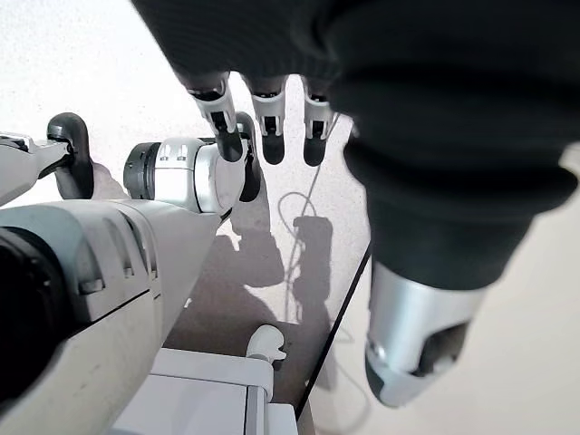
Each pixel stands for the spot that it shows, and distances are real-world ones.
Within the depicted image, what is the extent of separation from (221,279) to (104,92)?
19.39 inches

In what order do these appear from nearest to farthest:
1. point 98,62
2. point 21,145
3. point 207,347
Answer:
point 21,145
point 98,62
point 207,347

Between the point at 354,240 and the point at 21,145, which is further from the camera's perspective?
the point at 354,240

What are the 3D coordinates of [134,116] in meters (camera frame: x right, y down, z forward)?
(-0.325, -0.268, 0.614)

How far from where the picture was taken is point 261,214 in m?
0.710

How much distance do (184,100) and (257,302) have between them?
1.721 ft

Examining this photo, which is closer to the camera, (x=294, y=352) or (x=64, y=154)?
(x=64, y=154)

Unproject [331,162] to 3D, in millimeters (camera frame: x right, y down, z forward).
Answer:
(114, -188, 678)

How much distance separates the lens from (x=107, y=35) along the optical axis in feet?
1.862

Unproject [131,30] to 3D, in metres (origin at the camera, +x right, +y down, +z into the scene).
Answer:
(-0.304, -0.418, 0.566)

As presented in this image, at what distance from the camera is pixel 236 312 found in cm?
78.5

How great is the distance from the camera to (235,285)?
761 mm

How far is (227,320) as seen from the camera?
2.592ft

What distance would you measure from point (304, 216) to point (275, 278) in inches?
7.46

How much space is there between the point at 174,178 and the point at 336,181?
478 mm

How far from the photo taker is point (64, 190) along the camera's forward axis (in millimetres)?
619

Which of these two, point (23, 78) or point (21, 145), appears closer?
point (21, 145)

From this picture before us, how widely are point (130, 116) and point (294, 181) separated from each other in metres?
0.384

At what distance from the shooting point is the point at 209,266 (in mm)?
745

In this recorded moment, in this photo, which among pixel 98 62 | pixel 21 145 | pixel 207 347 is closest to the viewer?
pixel 21 145

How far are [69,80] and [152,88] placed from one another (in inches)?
6.63

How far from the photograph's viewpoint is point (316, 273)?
2.483 ft

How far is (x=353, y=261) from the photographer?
751 mm
